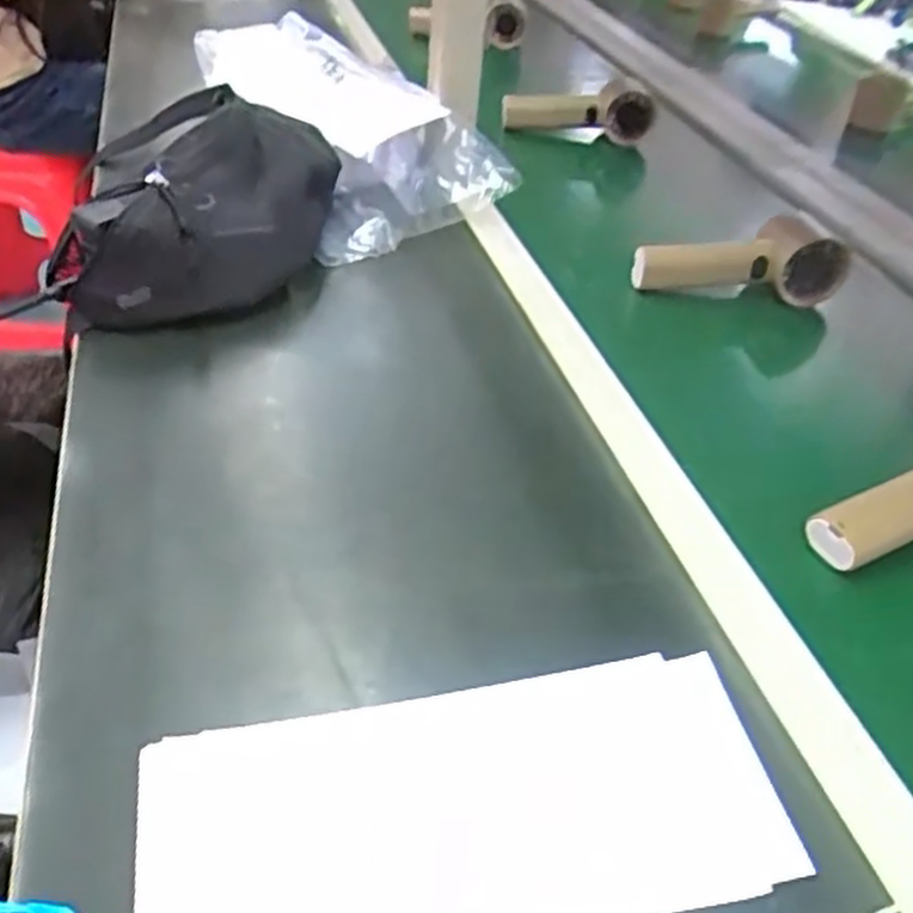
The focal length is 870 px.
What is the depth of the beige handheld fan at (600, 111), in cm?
95.3
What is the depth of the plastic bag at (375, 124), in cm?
80.0
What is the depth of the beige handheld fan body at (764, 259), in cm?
68.9
